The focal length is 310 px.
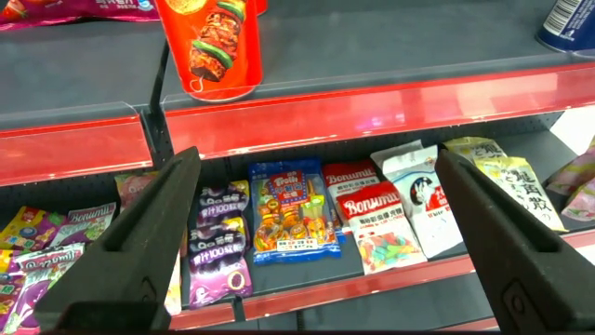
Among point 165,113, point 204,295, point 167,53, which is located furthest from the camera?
point 204,295

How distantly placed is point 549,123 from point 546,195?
0.27 metres

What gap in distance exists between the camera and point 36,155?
219 mm

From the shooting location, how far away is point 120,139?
0.739 feet

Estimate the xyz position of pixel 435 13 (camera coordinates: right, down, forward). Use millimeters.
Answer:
(149, -176, 325)

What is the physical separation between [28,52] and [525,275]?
0.41m

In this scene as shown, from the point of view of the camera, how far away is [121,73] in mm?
259

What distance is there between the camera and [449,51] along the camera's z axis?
0.27 meters

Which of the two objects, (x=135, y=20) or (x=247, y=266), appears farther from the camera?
(x=247, y=266)

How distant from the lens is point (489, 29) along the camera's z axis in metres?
0.29

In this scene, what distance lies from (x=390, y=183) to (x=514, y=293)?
1.903ft

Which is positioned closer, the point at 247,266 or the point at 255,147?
the point at 255,147

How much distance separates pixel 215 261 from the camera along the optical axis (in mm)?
564

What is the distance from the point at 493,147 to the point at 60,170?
85.6cm

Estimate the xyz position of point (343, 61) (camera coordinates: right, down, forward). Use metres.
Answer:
(0.038, -0.096, 0.255)

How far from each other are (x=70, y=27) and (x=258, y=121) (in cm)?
27.5

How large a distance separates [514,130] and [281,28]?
779mm

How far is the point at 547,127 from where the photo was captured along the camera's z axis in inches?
32.05

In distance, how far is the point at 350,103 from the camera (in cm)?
23.3

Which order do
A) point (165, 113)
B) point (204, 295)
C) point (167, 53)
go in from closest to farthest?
point (165, 113) → point (167, 53) → point (204, 295)

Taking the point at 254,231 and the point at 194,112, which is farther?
the point at 254,231

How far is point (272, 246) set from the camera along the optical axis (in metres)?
0.57

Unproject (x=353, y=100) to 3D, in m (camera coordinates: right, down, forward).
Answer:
(0.043, -0.058, 0.233)
